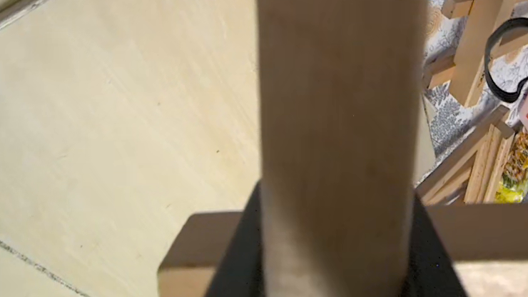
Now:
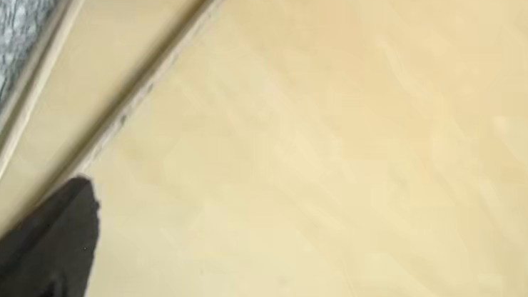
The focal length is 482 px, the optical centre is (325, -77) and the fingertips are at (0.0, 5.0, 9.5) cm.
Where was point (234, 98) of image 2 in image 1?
out of view
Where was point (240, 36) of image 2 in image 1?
out of view
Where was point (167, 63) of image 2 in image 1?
out of view
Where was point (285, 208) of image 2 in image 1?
[178, 59]
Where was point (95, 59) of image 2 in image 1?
out of view
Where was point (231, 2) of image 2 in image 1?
out of view
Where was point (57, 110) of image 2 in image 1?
out of view
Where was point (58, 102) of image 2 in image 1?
out of view
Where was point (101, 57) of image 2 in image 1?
out of view
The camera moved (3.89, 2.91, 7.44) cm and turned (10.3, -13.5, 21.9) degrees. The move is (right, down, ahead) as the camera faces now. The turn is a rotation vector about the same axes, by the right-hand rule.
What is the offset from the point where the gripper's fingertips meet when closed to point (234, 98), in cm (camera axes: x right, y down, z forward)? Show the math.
In image 1: out of view, so can't triangulate
Estimated depth ≈ 20.0 cm
Right of the camera ≈ -3.8 cm
Down from the camera ≈ 6.8 cm
Offset = (right, down, depth) - fingertips = (-3.8, 6.8, 20.0) - (0.0, 5.0, 9.5) = (-3.8, 1.8, 10.5) cm
Would closing now pinch that exact spot? no
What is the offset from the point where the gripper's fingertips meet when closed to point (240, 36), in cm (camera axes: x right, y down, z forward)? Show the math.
In image 1: out of view, so can't triangulate
Estimated depth ≈ 20.0 cm
Right of the camera ≈ -3.5 cm
Down from the camera ≈ 4.4 cm
Offset = (right, down, depth) - fingertips = (-3.5, 4.4, 20.0) - (0.0, 5.0, 9.5) = (-3.5, -0.6, 10.5) cm
Would closing now pinch that exact spot? no
